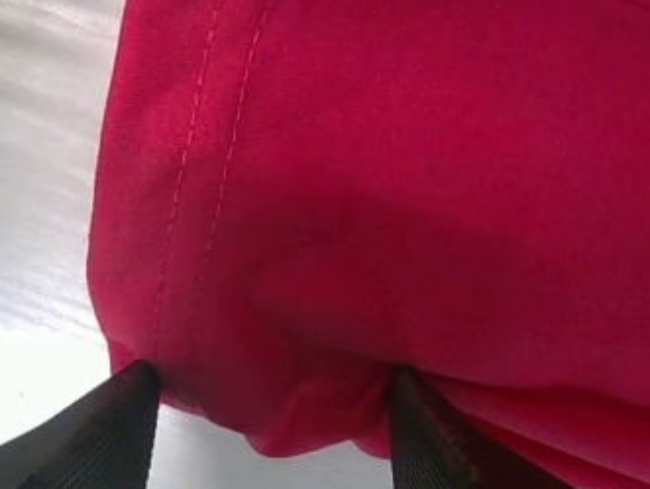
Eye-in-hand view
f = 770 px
[INFO] the spot at column 83, row 425 observed depth: 4.1 inches.
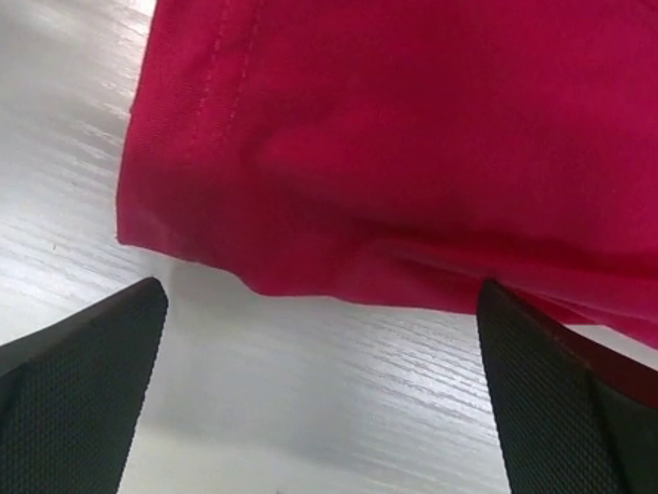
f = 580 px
[INFO] the spot at column 17, row 144 observed depth: 5.7 inches.
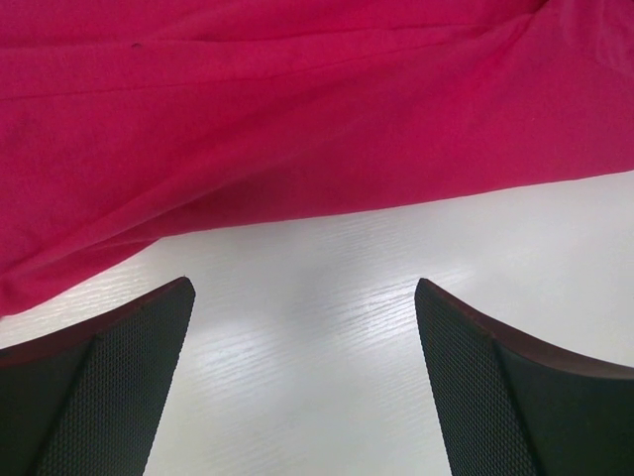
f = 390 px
[INFO] the spot at column 384, row 27 observed depth: 8.4 inches.
